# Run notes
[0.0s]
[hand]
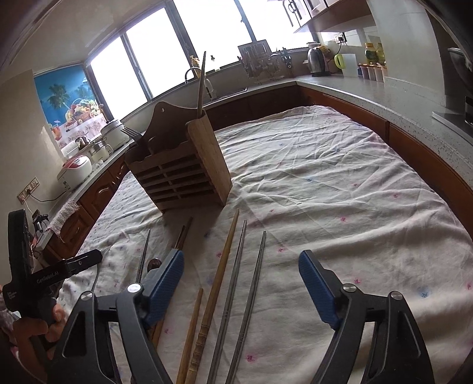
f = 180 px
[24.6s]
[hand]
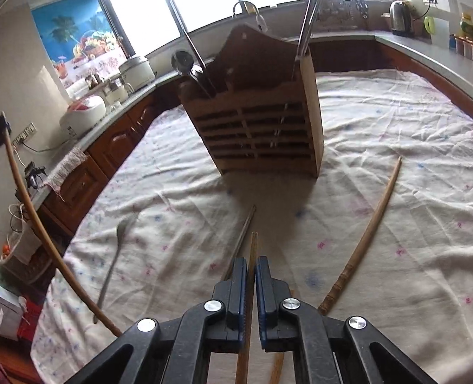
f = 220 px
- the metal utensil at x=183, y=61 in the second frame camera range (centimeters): 23
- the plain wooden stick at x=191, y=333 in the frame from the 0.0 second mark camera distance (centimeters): 14
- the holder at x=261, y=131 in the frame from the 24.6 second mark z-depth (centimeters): 23
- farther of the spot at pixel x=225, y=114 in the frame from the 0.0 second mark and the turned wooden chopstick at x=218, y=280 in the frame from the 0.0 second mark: spot at pixel x=225, y=114 in the frame from the 0.0 second mark
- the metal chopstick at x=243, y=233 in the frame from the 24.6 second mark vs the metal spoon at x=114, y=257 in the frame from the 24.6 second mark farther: metal spoon
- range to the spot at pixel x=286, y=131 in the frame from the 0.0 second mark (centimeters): 43
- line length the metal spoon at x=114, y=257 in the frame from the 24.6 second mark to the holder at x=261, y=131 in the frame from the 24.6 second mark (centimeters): 26
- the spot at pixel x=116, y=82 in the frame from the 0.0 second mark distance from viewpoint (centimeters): 151
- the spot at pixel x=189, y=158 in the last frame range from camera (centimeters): 38
